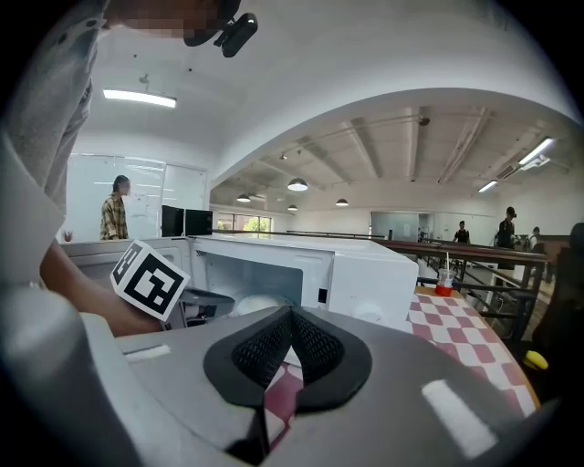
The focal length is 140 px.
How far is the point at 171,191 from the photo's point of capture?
2342 mm

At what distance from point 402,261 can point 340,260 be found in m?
0.07

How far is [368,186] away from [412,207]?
1878mm

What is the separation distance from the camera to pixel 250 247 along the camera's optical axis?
23.6 cm

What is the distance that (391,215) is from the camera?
458.2 cm

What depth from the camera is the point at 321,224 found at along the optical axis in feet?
18.55

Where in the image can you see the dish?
(260, 304)

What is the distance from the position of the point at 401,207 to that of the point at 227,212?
6271 mm

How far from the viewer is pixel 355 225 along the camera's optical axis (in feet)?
16.70

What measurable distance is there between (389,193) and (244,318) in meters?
6.00

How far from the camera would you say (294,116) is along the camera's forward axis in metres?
1.35

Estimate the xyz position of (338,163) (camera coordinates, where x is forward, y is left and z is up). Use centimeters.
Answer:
(444.3, -165.0, 256.1)

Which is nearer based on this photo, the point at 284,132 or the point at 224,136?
the point at 284,132

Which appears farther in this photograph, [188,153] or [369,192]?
[369,192]

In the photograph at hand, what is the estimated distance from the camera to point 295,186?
3421 millimetres

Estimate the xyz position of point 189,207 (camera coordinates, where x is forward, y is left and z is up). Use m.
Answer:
(2.701, 2.358, 0.647)

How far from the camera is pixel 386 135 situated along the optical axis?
275.7 centimetres

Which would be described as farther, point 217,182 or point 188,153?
point 217,182
